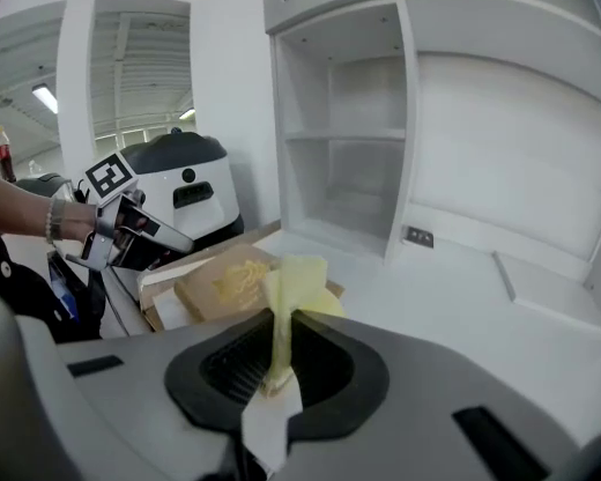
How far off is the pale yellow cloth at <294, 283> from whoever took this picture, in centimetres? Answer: Estimated at 10.9 cm.
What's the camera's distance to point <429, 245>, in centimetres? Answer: Somewhere near 40.8 cm.
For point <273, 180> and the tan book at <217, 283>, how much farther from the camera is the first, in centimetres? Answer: Approximately 55.7 cm.
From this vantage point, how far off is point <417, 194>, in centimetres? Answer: Roughly 45.9 cm.
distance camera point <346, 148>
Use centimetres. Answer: Roughly 52.1 cm.
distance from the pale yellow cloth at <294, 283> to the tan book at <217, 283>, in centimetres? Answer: Estimated: 18.6 cm.
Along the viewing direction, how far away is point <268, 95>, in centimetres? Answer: Around 60.2 cm.
